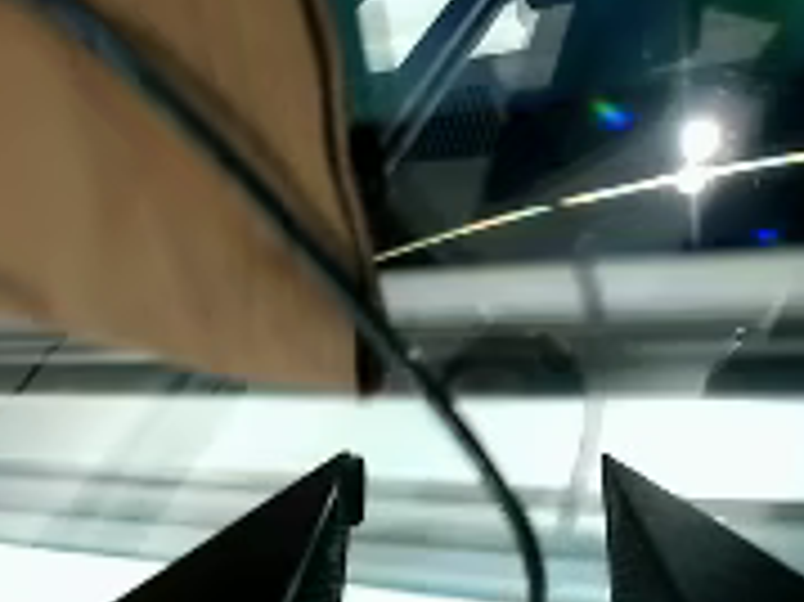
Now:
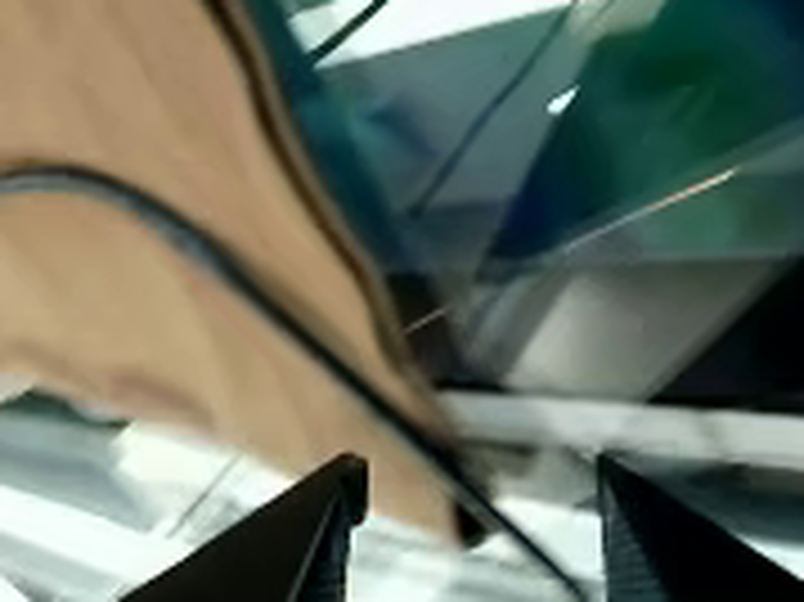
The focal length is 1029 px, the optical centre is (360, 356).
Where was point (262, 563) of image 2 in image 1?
on the gripper
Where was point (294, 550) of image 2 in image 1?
on the gripper
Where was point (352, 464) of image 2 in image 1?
on the gripper
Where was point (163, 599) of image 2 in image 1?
on the gripper
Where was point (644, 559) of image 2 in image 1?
on the gripper
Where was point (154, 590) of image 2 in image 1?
on the gripper
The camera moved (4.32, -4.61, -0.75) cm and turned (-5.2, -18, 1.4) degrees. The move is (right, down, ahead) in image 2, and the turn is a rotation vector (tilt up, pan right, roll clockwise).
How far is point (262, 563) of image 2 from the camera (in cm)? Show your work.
Match in image 1: it moves with the camera, so can't triangulate
Depth by eye ≈ 12.4 cm
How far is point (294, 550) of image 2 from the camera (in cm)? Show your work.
Match in image 1: it moves with the camera, so can't triangulate
Depth by eye ≈ 12.8 cm
